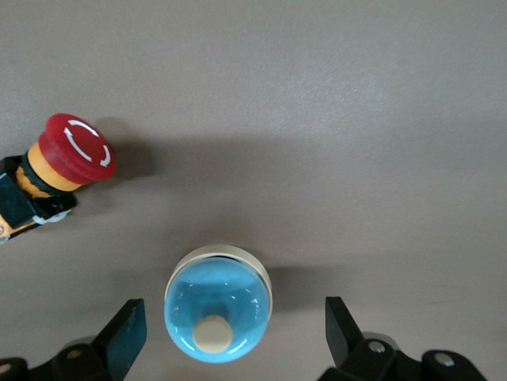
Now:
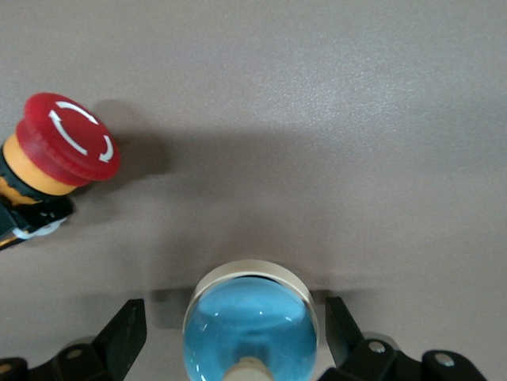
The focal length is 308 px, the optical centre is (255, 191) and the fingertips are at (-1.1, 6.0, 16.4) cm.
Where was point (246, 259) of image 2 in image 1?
[216, 243]
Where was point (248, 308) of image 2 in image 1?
[214, 279]
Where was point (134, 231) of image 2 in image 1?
[125, 221]
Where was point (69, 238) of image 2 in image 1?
[72, 226]
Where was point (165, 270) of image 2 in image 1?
[150, 252]
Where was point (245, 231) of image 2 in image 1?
[216, 221]
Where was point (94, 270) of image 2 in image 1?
[92, 252]
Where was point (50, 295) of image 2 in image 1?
[55, 272]
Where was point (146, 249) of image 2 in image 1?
[135, 236]
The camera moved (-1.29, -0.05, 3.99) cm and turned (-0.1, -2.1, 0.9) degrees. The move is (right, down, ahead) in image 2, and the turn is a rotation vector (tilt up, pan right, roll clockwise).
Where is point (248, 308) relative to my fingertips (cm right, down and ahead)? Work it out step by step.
Same point in image 1: (214, 279)
Lens distortion: small
Corrected for the turn = (214, 279) rotated by (0.1, 2.1, -0.9) degrees = (227, 279)
Shift in y = 279 - 308 = -29 px
Pixels from centre = 279 - 191 = 88 px
Depth = (focal length * move down - pixels from centre * move ahead) / shift = (308 * (-0.05) - 88 * 3.99) / (-29) = (-15.4 - 351.12) / (-29) = -366.52 / (-29) = 12.6 cm
Right of the camera = (x - centre x) * depth / focal length = (248 - 255) * 12.6 / 308 = -0.3 cm
Down from the camera = (y - centre y) * depth / focal length = (308 - 191) * 12.6 / 308 = 4.8 cm
From the fingertips = (right, down, depth) - fingertips = (-0.3, 4.8, 12.6) - (-1.1, 6.0, 16.4) = (0.8, -1.2, -3.8) cm
Would closing now pinch that exact spot? maybe
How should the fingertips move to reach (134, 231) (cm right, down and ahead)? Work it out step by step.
Same point in image 1: (125, 221)
Lens distortion: small
Corrected for the turn = (125, 221) rotated by (0.1, 2.1, -0.9) degrees = (139, 222)
Shift in y = 222 - 231 = -9 px, too small to triangulate
Estimated depth ~ 14.5 cm
Right of the camera = (x - centre x) * depth / focal length = (134 - 255) * 14.5 / 308 = -5.7 cm
Down from the camera = (y - centre y) * depth / focal length = (231 - 191) * 14.5 / 308 = 1.9 cm
From the fingertips = (right, down, depth) - fingertips = (-5.7, 1.9, 14.5) - (-1.1, 6.0, 16.4) = (-4.6, -4.1, -1.9) cm
Would closing now pinch that exact spot? no
